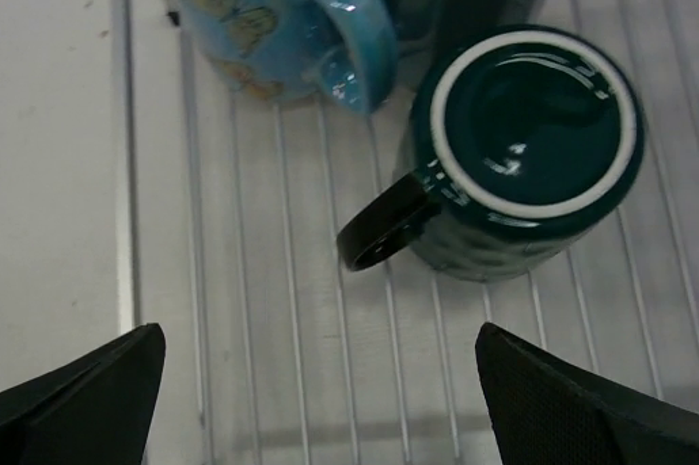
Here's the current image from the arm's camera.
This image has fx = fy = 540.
Prompt: To blur out the dark teal mug located at (520, 152) for privacy, which half of the image can stay sharp, right or left?
1. left
2. right
Response: 1

Prompt: In image pixel coordinates, with x growing rightward, does the light blue mug located at (288, 19) have a larger x value than the dark teal mug located at (520, 152)?
1. yes
2. no
Response: 2

